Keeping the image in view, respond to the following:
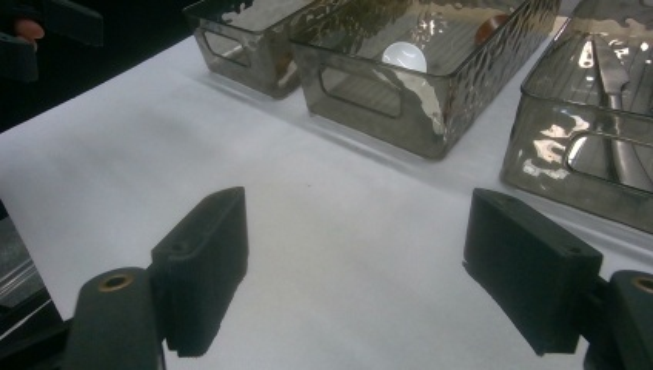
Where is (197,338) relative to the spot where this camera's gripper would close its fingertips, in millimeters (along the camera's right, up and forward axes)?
(-35, -24, -45)

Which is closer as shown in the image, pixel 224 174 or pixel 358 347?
pixel 358 347

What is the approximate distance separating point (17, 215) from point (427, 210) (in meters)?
0.37

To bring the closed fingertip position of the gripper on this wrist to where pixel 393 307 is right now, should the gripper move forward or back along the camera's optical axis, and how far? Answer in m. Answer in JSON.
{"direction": "forward", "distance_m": 0.086}

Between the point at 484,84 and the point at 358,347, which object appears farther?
the point at 484,84

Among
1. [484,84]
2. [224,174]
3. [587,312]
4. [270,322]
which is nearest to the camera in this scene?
[587,312]

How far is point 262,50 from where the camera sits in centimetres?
32.8

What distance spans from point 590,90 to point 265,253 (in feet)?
1.03

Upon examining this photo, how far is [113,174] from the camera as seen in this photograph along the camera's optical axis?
1.076 ft

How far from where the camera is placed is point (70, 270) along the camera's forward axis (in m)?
0.26

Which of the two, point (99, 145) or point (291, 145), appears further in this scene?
point (99, 145)

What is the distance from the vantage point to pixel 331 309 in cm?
20.4

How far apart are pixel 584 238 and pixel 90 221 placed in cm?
37.6

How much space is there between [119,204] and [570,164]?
348 millimetres

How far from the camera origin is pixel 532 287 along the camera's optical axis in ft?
0.24

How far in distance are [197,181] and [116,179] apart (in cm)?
9.0

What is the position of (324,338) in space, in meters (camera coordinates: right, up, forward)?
(-0.001, -0.088, 0.193)

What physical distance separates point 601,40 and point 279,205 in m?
0.36

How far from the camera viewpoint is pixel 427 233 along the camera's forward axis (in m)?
0.23

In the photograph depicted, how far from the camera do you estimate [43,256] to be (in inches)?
10.68

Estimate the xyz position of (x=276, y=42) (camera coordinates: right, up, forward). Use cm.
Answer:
(-4.9, 14.1, 33.0)

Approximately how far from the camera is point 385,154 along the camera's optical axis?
11.22 inches

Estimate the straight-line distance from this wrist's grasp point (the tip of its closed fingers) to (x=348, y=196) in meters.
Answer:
0.15

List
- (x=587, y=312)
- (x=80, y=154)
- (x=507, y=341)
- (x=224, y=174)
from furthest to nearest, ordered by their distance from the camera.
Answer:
(x=80, y=154), (x=224, y=174), (x=507, y=341), (x=587, y=312)

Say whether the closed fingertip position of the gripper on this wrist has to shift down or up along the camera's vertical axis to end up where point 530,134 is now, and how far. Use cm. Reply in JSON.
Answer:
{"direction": "up", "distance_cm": 3.7}

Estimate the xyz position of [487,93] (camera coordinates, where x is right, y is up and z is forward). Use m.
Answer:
(0.138, 0.079, 0.286)

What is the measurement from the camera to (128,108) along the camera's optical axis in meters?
0.41
